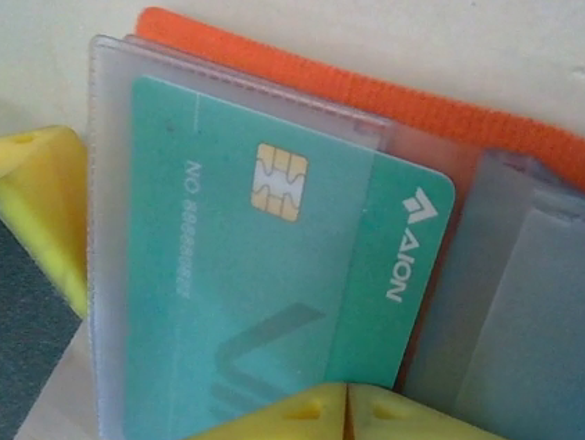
| fingertips → the card holder at column 481, row 131 | 52 mm |
| tool tip to the teal credit card at column 259, row 269 along axis | 8 mm |
| the teal credit card at column 259, row 269 side relative to gripper (left/right) | left |
| the teal credit card at column 259, row 269 vertical alignment error from the gripper axis, hand camera | 23 mm up |
